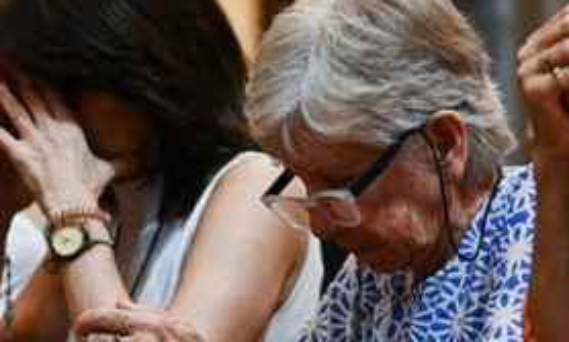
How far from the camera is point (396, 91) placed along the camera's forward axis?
4684mm

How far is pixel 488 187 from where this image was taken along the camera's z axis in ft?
16.3

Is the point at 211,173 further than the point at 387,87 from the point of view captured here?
Yes

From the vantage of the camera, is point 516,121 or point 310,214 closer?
point 310,214

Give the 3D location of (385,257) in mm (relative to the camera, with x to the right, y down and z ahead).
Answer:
(161, 137, 4820)

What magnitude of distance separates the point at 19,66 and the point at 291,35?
3.62 ft

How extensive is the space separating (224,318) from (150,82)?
627 mm

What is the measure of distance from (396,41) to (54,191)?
1.06 m

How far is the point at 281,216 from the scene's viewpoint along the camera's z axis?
5.15 meters

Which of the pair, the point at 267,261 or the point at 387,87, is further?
the point at 267,261

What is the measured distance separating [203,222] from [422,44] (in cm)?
106

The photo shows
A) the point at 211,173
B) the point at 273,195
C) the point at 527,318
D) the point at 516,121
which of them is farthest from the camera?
the point at 516,121

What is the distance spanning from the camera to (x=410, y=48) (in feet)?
15.5

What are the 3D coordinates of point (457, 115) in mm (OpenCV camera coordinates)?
(270, -86, 4725)

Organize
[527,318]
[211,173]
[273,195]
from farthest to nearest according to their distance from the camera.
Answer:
[211,173] → [273,195] → [527,318]

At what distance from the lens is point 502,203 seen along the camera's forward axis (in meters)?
4.86

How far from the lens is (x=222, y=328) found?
5374 millimetres

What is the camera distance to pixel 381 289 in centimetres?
513

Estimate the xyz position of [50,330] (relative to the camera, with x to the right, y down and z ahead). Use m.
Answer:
(-0.49, 0.34, 6.42)

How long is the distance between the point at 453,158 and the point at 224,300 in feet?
2.45

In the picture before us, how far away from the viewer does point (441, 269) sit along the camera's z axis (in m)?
4.91

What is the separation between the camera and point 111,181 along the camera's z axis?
19.6ft

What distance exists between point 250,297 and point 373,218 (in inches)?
32.1
